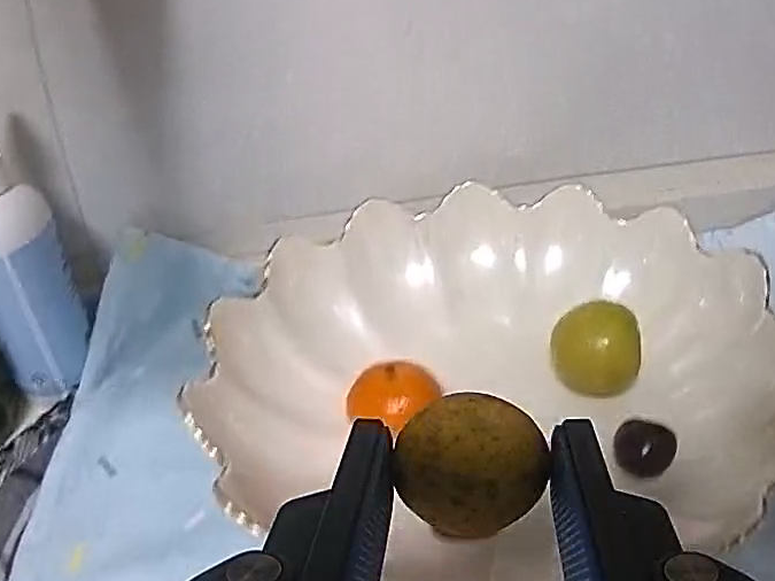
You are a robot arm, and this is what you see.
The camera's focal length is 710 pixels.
How far are the scalloped white bowl at (463, 289) and the speckled brown-green fruit at (469, 455) from each other? about 30.2 centimeters
need width of the speckled brown-green fruit at (469, 455) about 2.5 centimeters
Tell me if the green fruit at (596, 351) is wider than 6 centimeters. nope
From where the camera stands, is the green fruit at (596, 351) or the scalloped white bowl closer? the green fruit
